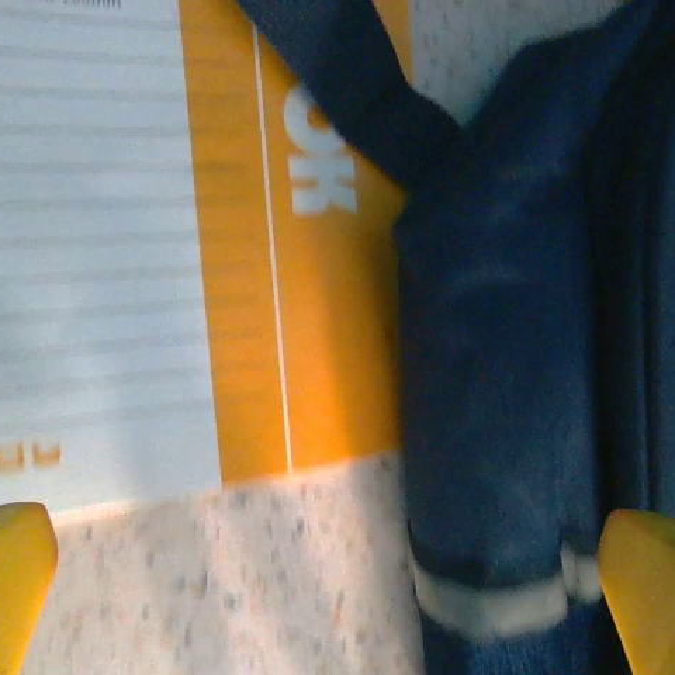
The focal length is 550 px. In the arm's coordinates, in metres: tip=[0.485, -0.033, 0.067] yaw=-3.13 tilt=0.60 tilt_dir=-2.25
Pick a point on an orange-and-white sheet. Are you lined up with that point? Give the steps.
Orange-and-white sheet: at (79, 239)
Where the gripper would land if it went straight down: (250, 468)
Offset right in the picture ≈ -0.038 m
Offset up in the picture ≈ 0.055 m
Picture right, in the arm's axes = (cos(yaw), sin(yaw)) = (cos(-3.13), sin(-3.13)) = (-1.000, -0.012)
Picture up, in the arm's axes = (-sin(yaw), cos(yaw)) = (0.012, -1.000)
Move = offset right · picture right + offset up · picture up = -0.038 · (-1.000, -0.012) + 0.055 · (0.012, -1.000) = (0.039, -0.055) m
Goal = tip + move = (0.485, -0.033) + (0.039, -0.055) = (0.524, -0.088) m
Distance to move = √(0.039² + (-0.055)²) = 0.067 m
Lined up (within 0.02 m)? 0.067 ≥ 0.02, so no
